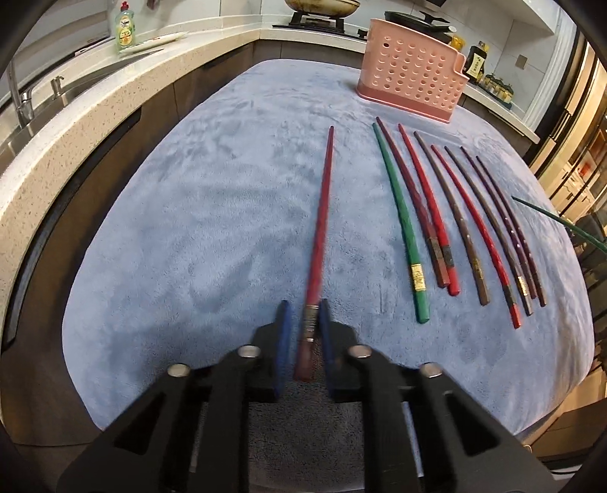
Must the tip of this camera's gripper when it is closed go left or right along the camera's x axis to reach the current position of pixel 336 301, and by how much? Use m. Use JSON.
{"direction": "right", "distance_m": 0.019}

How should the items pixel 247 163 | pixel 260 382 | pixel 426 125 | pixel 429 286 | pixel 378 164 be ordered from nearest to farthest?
pixel 260 382, pixel 429 286, pixel 247 163, pixel 378 164, pixel 426 125

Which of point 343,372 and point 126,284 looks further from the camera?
point 126,284

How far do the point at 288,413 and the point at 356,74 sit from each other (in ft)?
1.880

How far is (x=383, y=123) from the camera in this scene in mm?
265

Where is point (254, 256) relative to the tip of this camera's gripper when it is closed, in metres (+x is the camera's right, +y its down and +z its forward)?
(-0.030, -0.029, 0.009)

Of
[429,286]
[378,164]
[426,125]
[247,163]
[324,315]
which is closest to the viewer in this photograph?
[324,315]

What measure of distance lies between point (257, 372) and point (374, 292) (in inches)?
3.48

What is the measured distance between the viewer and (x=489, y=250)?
16.6 cm

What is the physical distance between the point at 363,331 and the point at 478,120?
0.653 m

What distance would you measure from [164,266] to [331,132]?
0.673 feet

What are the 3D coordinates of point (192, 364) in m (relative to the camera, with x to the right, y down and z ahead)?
(-0.058, 0.061, 0.100)

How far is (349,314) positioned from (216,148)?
0.594 feet

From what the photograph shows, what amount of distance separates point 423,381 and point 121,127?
31.8 cm

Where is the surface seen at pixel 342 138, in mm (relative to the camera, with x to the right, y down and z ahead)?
(41, -114, 226)

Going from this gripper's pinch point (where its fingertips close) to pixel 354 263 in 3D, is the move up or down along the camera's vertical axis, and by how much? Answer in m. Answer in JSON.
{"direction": "up", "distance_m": 0.024}

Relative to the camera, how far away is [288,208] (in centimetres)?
16.2

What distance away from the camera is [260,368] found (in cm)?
7.2

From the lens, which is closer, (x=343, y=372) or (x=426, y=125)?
(x=343, y=372)

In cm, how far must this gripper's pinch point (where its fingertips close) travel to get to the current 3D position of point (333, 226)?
5.9

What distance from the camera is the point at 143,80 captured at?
173 mm

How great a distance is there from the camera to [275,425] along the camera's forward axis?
89mm

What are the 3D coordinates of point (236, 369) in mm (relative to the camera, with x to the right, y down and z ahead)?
(-23, 41, 68)

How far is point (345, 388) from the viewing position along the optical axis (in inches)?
2.57

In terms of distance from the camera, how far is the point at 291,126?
0.746 feet

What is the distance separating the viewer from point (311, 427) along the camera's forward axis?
0.090 metres
